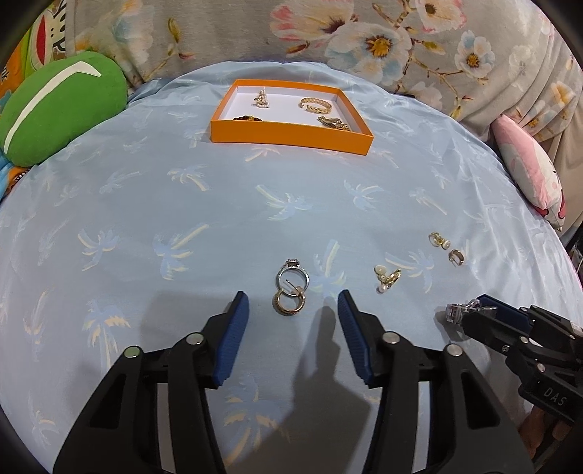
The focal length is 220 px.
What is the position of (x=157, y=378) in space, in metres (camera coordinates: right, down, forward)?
(-0.050, 0.053, 0.060)

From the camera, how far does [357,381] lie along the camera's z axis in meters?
0.102

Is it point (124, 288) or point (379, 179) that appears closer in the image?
point (124, 288)

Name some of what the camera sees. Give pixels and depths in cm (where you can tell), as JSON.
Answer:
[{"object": "orange tray", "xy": [291, 136], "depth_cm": 25.0}, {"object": "bead bracelet", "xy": [247, 117]}, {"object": "silver ring", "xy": [292, 279]}, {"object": "gold bracelet", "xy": [316, 104]}, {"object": "pink cushion", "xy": [532, 175]}, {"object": "gold hoop earring", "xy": [288, 303]}]

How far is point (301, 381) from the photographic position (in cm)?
10.0

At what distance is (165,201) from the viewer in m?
0.171

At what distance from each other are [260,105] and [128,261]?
0.316 meters

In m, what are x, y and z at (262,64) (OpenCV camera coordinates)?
(-0.060, -0.354, 0.358)

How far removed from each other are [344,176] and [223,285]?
16.8 centimetres

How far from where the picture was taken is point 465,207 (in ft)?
0.791

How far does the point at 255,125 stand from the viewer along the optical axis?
0.770ft

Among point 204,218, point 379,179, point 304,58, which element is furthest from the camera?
point 304,58

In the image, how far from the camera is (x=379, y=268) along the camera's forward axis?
0.510 feet

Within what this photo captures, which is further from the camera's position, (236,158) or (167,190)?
(236,158)

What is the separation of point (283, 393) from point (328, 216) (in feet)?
0.453

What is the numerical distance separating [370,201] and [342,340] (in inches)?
5.49

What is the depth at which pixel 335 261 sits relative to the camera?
0.511ft

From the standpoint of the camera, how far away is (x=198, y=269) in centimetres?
13.6
